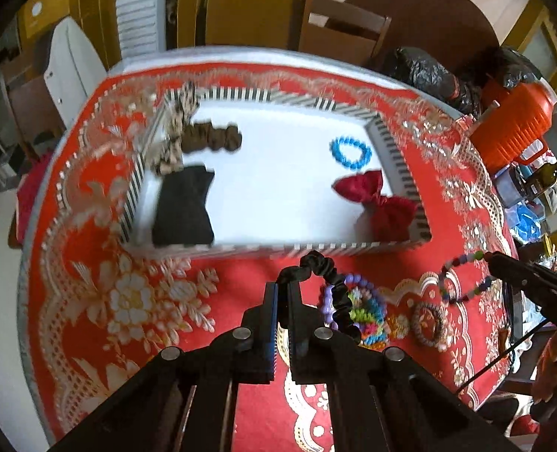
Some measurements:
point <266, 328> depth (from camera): 0.084 m
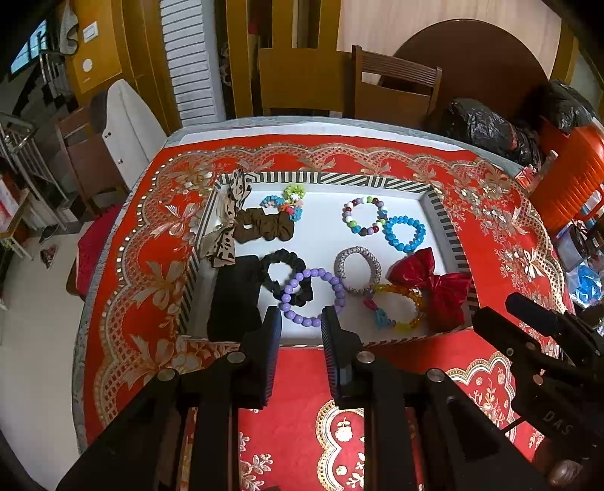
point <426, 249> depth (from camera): 0.265 m
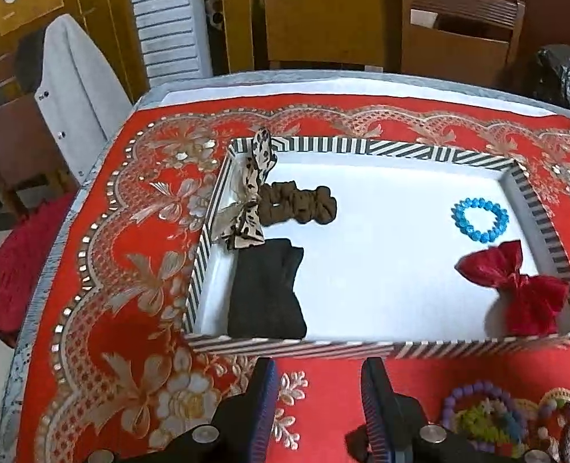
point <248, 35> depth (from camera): 0.952 m
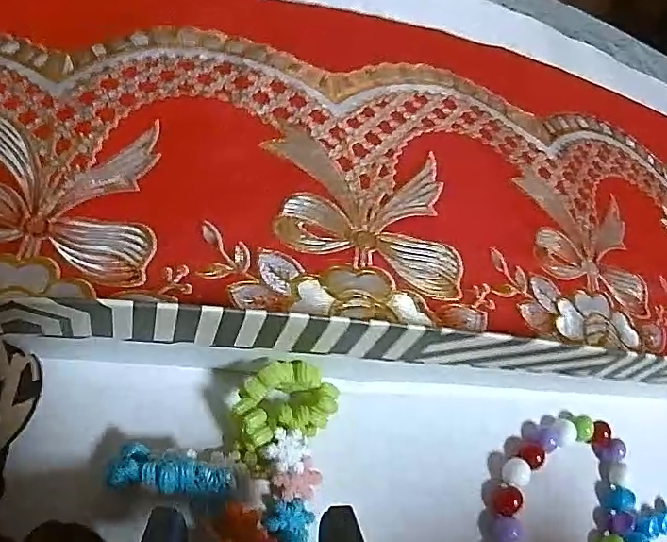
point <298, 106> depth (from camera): 0.224 m
